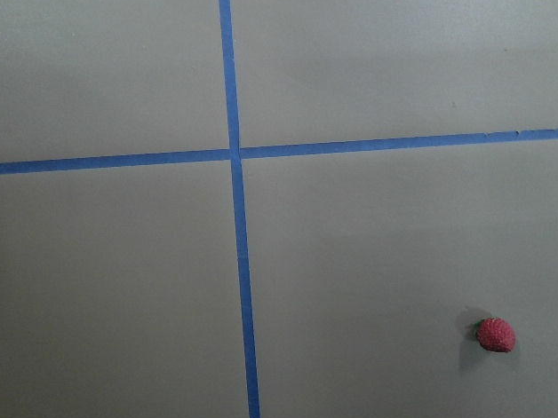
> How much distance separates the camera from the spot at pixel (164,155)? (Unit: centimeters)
36.6cm
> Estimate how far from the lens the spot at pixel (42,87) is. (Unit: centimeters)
35.9cm
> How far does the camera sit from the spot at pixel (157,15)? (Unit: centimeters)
36.4cm
